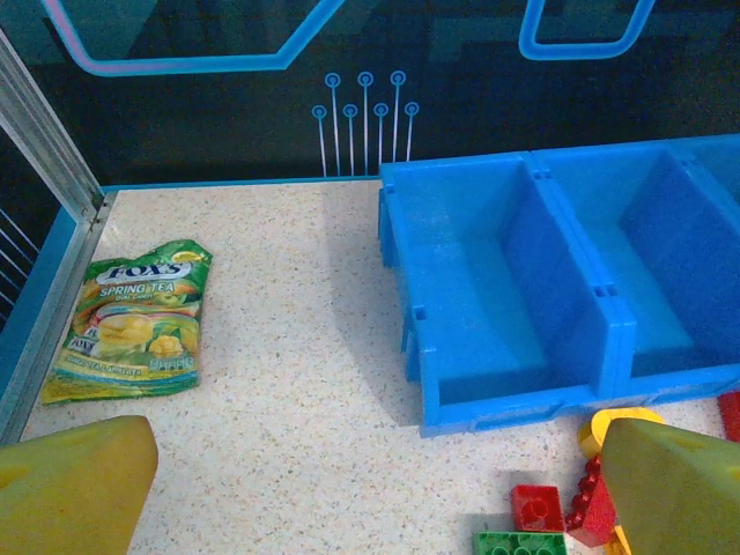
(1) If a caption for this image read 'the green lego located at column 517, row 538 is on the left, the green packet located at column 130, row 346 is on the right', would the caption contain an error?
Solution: Yes
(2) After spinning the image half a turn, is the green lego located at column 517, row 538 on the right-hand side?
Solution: No
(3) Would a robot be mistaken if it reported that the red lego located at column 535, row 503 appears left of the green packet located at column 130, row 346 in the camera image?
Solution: Yes
